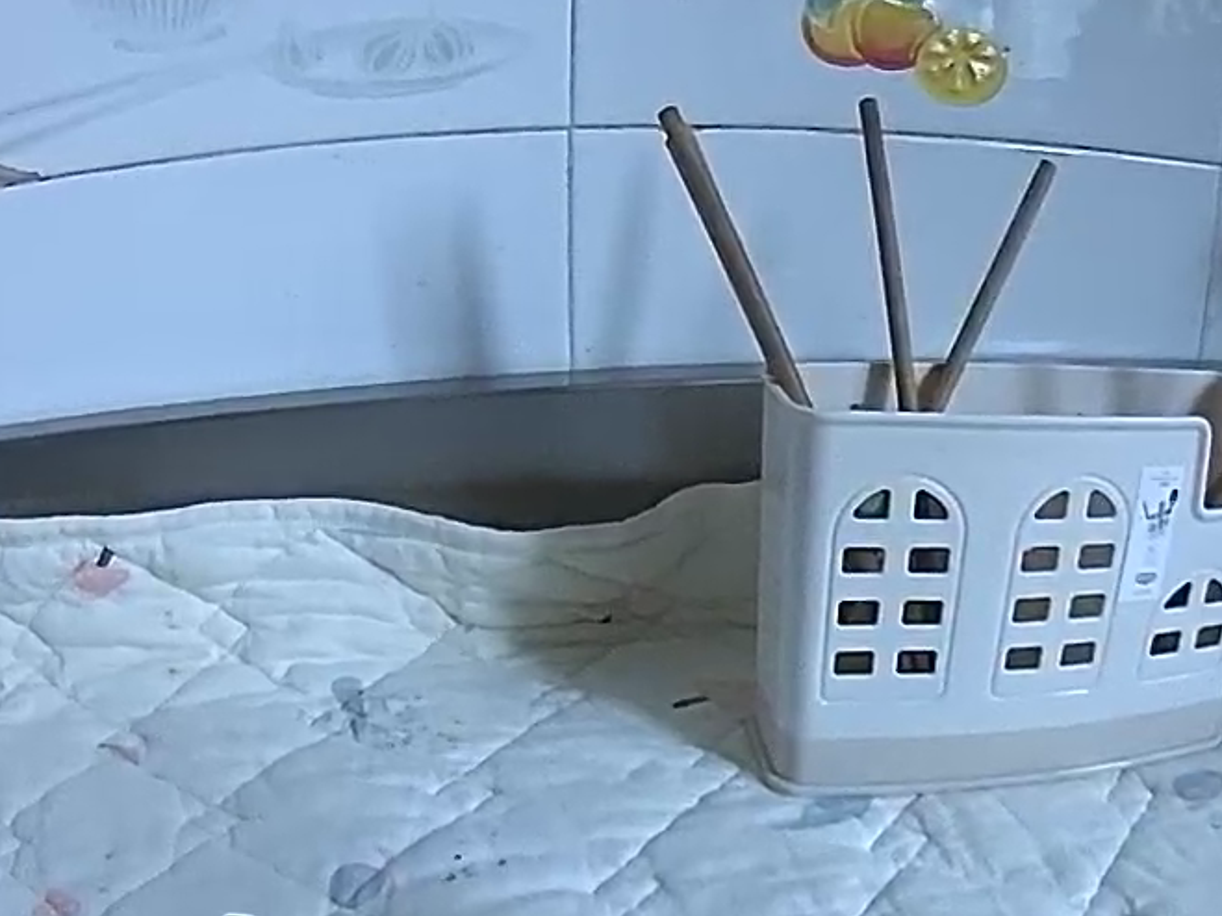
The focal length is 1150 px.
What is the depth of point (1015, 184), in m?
0.504
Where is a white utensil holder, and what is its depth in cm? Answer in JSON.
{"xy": [1009, 583], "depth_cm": 38.2}
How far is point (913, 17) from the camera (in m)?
0.457
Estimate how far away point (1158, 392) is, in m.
0.431
